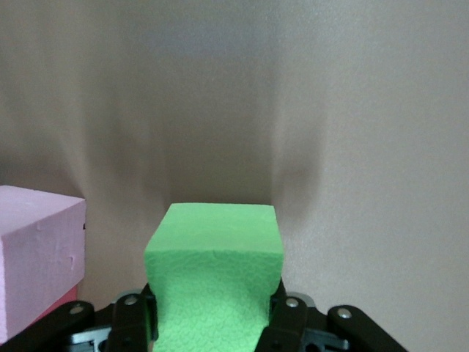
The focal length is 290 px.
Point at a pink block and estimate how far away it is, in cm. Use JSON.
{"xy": [41, 223], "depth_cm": 15.1}
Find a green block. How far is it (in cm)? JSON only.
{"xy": [214, 256], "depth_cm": 11.5}
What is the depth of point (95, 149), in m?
0.180
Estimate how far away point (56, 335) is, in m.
0.091
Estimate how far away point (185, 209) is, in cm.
15.4
